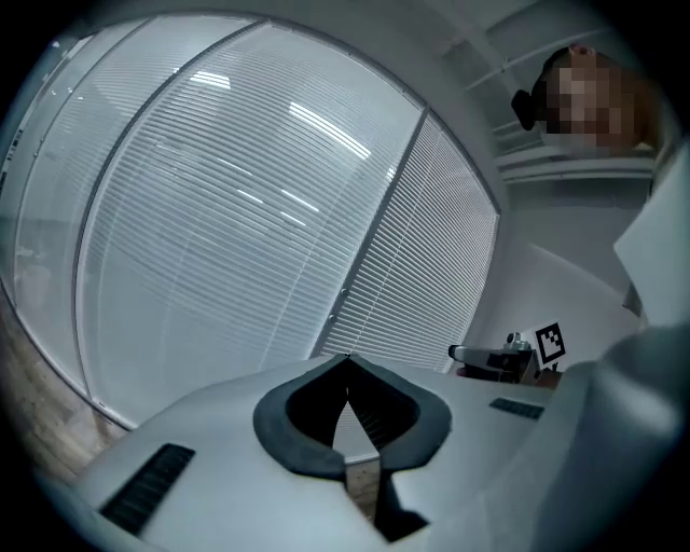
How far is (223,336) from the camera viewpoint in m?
0.467

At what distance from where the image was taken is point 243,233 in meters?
0.459

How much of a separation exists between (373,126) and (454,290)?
1.016m

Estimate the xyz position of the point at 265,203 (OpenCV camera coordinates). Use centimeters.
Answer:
(-26.5, -24.1, 47.3)

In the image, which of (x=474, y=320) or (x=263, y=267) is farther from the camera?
(x=474, y=320)

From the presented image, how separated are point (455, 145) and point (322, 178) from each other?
40.16 inches

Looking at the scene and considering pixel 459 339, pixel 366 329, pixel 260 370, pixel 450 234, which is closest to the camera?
pixel 260 370

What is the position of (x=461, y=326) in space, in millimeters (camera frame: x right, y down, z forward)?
(868, 373, 1046)

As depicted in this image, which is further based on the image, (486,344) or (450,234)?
(486,344)

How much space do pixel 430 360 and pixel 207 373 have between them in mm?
1210

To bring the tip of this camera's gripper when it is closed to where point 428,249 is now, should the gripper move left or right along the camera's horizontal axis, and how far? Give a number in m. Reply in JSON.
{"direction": "right", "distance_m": 0.415}

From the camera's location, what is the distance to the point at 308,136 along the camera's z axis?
480 mm

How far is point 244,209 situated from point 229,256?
15.7 cm

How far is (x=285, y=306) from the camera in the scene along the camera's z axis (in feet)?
1.785

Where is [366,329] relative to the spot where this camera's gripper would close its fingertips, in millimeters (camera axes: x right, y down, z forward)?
(77, 178, 579)

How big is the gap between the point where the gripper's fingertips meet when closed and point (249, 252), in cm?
50.5

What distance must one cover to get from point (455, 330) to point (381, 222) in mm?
962

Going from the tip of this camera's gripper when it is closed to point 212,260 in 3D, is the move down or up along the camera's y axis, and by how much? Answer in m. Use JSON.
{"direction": "up", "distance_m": 0.106}

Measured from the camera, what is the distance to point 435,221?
777mm

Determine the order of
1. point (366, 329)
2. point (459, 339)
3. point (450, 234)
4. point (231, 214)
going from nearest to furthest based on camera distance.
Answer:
point (231, 214) < point (366, 329) < point (450, 234) < point (459, 339)

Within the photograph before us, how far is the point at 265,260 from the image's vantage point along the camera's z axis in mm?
500

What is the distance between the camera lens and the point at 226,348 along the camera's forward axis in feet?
1.558

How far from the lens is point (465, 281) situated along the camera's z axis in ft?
3.191

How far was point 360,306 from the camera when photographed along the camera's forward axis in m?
0.663

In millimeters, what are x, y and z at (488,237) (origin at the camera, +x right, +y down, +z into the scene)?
(1174, -323, 1069)

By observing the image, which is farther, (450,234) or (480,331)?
(480,331)

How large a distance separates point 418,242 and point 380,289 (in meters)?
0.313
